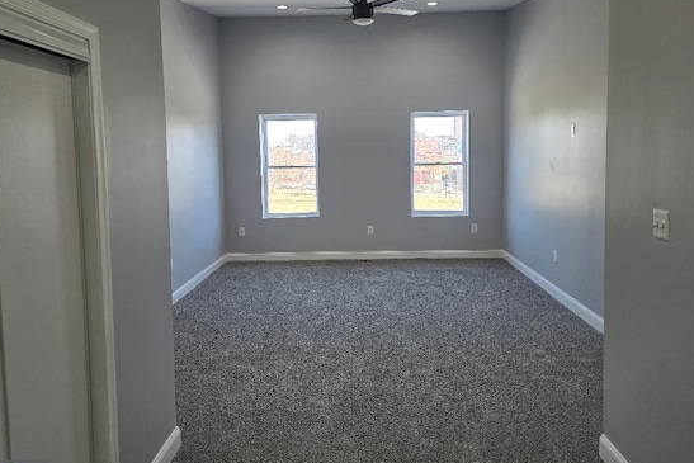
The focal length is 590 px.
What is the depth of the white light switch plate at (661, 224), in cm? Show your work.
Endpoints: (661, 209), (660, 239)
Physical size ≈ 11.6 cm
Size in pixels = sqrt((661 - 660)^2 + (239 - 209)^2) = 30 px
Depth = focal length * physical size / size in pixels = 590 * 11.6 / 30 = 228.1 cm
